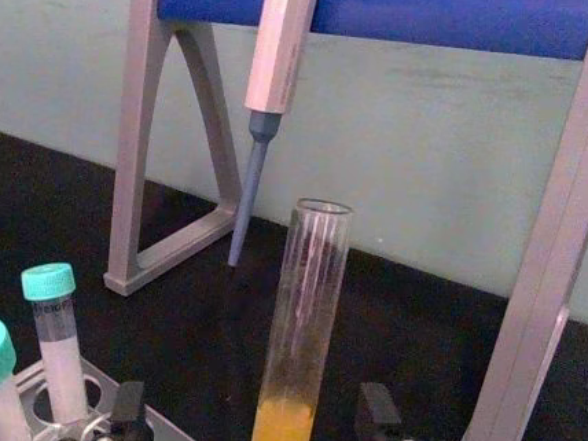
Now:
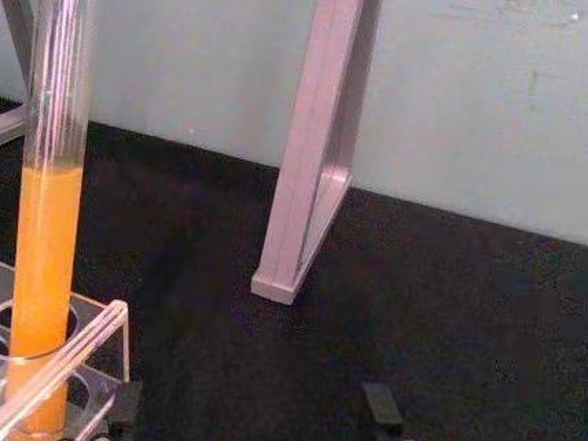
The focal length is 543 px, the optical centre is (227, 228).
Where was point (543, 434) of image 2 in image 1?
out of view
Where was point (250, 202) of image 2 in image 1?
[448, 334]
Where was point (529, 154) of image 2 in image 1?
out of view
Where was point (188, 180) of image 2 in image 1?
[379, 302]
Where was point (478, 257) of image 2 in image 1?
out of view
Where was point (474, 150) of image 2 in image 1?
out of view
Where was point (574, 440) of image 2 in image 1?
out of view
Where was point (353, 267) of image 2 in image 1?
[578, 437]
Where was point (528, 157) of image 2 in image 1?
out of view
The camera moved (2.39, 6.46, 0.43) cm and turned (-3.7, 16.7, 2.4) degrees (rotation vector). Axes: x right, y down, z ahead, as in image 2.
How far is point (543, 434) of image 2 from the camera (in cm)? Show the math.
Match in image 1: out of view, so can't triangulate
Estimated depth ≈ 24.6 cm
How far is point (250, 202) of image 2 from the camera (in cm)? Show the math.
Match in image 1: (448, 334)
Lens distortion: small
With the camera's turn undone = (448, 334) rotated by (3.7, -16.7, -2.4) degrees = (281, 286)
Disparity in y = 286 − 202 = 84 px
Pixels from centre = 286 − 228 = 58 px
Depth = (focal length × move down − pixels from centre × move ahead) ÷ disparity = (543 × 6.46 − 58 × 0.43) ÷ 84 = (3507.78 − 24.94) ÷ 84 = 3482.84 ÷ 84 = 41.5 cm
